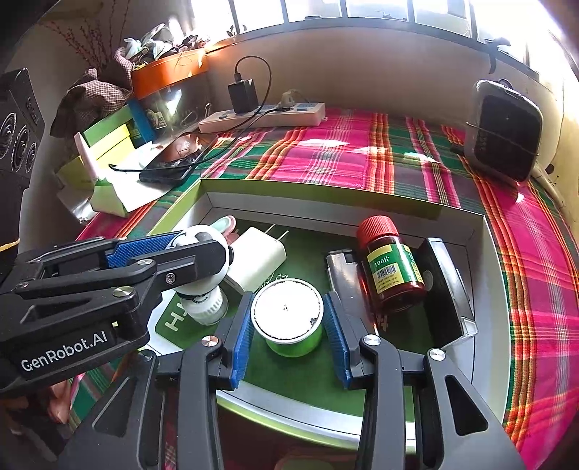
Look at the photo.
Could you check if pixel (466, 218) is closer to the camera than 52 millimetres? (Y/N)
N.
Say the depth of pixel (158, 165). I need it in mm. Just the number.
269
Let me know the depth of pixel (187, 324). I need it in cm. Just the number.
13.1
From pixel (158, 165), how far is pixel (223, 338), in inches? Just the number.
11.5
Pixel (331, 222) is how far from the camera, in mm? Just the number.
166
